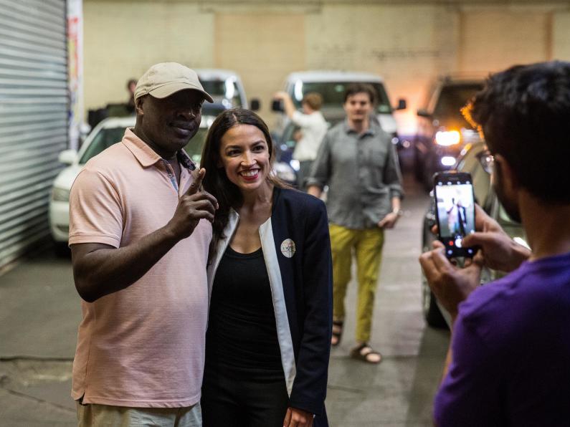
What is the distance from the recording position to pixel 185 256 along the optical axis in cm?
320

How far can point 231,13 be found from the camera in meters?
24.7

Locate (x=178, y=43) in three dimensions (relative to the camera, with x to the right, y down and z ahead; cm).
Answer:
(-265, -426, 2458)

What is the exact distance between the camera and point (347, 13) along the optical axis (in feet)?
81.0

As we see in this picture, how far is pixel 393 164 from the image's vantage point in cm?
733

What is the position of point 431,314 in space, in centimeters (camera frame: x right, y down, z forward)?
(123, 85, 819)

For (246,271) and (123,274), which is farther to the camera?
(246,271)

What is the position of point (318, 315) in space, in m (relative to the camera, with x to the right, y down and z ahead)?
(0.12, 0.37, 3.52)

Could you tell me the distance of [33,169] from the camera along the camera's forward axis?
1205cm

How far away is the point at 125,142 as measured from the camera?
329cm

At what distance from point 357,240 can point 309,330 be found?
3.77 metres

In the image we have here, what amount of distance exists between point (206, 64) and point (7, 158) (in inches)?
558

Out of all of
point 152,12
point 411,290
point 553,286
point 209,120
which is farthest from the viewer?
point 152,12

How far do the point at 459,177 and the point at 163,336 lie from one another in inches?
41.7

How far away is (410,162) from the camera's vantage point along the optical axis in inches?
925

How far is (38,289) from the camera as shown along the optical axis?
32.2ft

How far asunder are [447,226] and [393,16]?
2277 cm

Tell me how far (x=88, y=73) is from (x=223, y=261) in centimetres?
2183

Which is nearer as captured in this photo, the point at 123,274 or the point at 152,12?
the point at 123,274

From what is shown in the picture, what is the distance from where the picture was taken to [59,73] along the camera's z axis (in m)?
13.5

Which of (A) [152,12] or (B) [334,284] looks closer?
(B) [334,284]

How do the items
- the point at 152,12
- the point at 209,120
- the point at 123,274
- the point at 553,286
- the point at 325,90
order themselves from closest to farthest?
1. the point at 553,286
2. the point at 123,274
3. the point at 209,120
4. the point at 325,90
5. the point at 152,12

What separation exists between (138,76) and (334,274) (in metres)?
18.6
